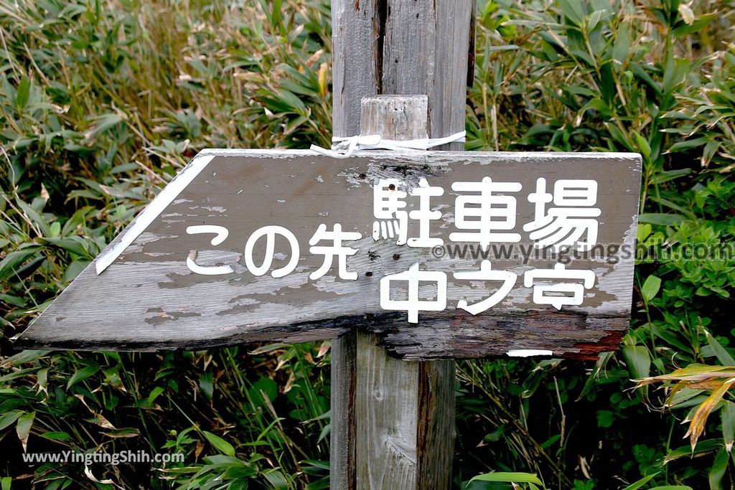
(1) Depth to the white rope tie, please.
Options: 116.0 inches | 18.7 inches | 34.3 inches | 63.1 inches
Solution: 34.3 inches
